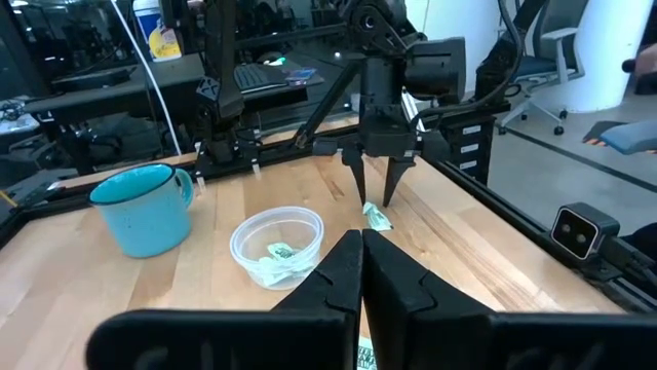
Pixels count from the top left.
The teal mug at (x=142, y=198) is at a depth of 41.3 cm.
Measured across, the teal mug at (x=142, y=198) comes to 13.8 cm.
